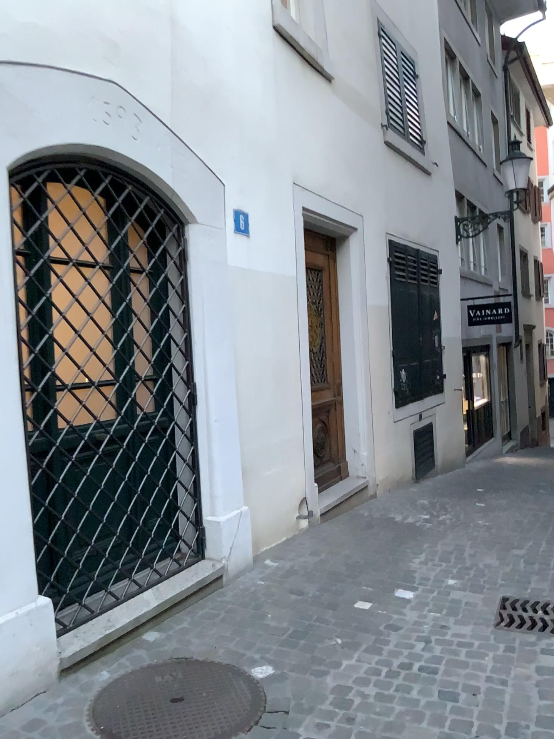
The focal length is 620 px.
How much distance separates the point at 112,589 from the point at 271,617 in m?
0.87

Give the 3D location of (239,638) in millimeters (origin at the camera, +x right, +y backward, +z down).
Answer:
(-184, -3137, 1404)

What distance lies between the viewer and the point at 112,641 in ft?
9.85

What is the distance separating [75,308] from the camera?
10.4 ft

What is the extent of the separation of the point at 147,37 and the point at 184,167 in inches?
28.2

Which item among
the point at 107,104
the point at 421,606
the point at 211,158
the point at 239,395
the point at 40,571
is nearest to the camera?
the point at 40,571

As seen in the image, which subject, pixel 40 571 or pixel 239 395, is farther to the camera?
pixel 239 395

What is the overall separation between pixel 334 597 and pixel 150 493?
1.25m

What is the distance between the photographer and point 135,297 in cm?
352

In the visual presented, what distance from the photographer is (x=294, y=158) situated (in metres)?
5.00

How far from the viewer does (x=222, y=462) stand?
13.4ft

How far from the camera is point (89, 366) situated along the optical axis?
3.27 metres

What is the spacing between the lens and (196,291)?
384cm

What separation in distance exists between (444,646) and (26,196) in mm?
2953

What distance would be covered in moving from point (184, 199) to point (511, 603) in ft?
9.98

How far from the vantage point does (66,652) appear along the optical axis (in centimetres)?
277

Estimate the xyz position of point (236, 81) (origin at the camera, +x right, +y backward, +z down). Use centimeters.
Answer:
(-27, -426, -193)

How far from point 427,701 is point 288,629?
0.91 meters

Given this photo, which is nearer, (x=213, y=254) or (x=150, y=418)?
(x=150, y=418)

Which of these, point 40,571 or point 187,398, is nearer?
point 40,571

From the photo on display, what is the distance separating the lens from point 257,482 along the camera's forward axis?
15.1ft

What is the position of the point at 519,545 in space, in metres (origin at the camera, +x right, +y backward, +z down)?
(1.79, -4.53, 1.35)

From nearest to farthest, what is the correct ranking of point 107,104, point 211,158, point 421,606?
1. point 107,104
2. point 421,606
3. point 211,158
